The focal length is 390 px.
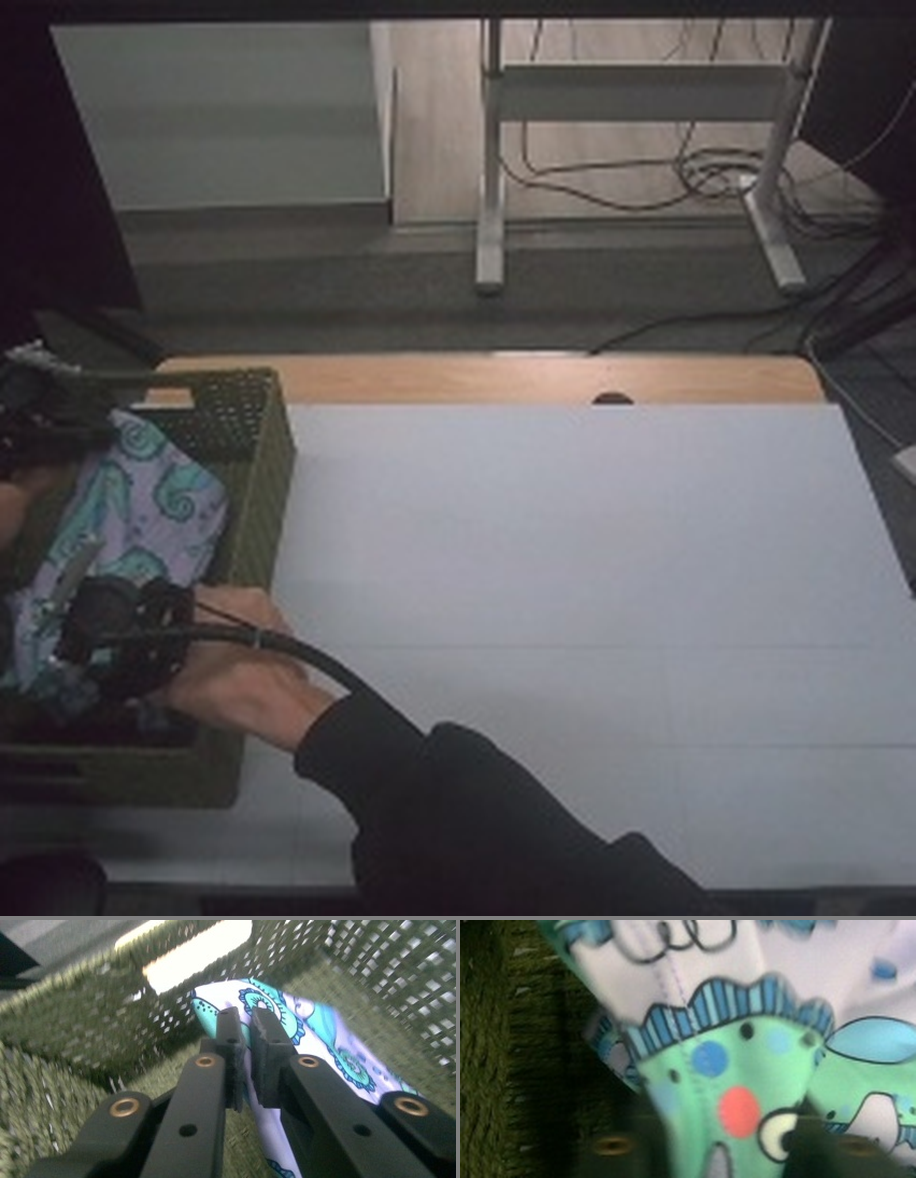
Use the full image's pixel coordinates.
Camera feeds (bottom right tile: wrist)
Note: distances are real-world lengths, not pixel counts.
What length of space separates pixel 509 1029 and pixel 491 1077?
0.119 feet

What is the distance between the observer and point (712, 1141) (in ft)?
0.248

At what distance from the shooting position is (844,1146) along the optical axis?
72 millimetres

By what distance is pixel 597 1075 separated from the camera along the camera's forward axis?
19.3cm

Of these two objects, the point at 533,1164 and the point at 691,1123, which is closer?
the point at 691,1123

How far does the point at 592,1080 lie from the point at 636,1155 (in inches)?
5.13

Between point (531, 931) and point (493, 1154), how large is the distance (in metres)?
0.126

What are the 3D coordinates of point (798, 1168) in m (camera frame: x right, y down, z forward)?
(0.022, 0.023, 0.076)

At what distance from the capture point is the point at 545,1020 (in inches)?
7.84

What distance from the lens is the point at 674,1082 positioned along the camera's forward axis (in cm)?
7.6

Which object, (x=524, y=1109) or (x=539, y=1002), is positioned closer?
(x=524, y=1109)

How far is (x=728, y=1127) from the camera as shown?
0.251 feet

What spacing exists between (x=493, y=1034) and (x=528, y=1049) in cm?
2.3

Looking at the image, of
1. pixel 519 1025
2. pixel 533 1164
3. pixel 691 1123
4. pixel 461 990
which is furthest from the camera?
pixel 519 1025

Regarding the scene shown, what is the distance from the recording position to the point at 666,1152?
74 mm

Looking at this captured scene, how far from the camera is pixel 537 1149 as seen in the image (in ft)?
0.576

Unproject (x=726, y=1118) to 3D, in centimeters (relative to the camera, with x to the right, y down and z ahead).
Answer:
(0.8, 1.4, 7.7)
